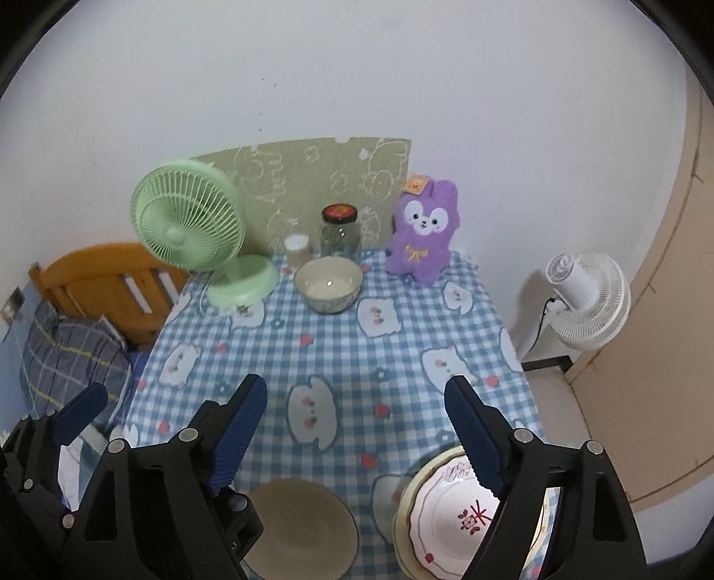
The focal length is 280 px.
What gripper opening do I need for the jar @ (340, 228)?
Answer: About 81 mm.
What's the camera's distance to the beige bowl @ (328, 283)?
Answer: Looks like 531 mm.
